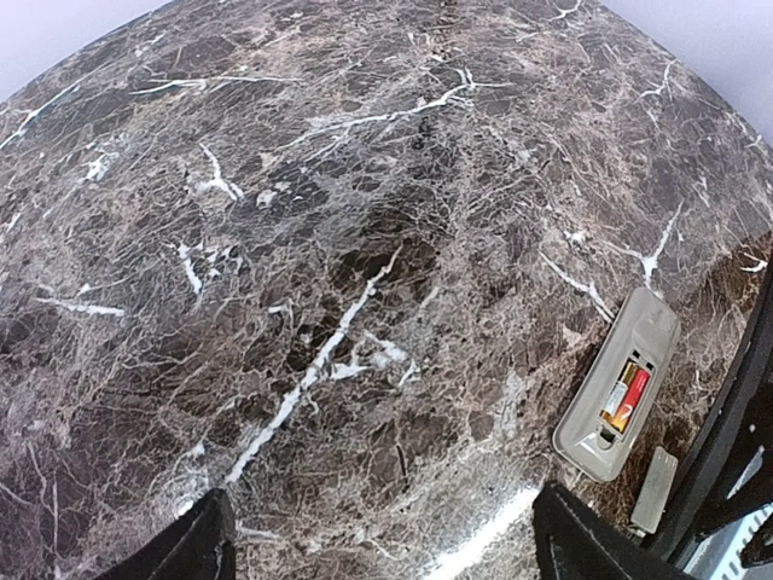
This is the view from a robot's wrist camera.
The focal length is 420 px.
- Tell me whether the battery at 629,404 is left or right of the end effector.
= right
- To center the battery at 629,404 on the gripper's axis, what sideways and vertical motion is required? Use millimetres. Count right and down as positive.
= 148, 60
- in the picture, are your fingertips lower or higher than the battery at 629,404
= lower
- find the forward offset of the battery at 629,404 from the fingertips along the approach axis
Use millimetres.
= 103
